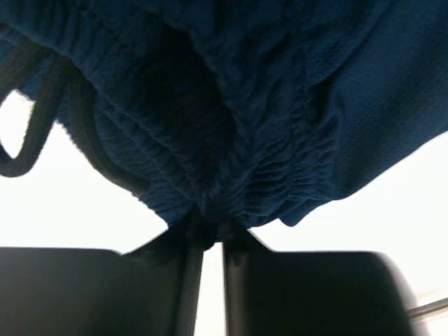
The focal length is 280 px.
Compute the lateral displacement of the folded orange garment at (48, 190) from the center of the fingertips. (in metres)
Not in view.
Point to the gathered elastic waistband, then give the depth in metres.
(231, 175), 0.092m
